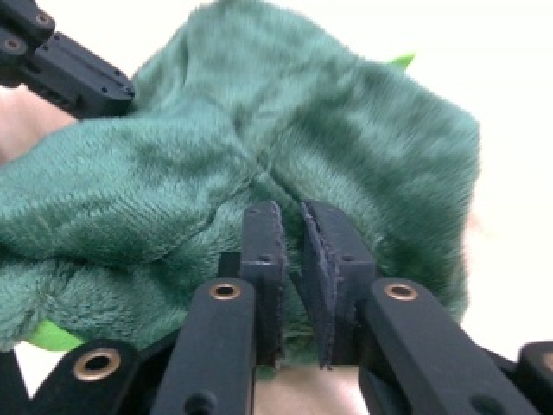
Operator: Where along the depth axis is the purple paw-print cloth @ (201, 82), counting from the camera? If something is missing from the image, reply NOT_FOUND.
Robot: NOT_FOUND
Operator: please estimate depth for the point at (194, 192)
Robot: 4.3in
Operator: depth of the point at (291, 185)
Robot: 4.6in
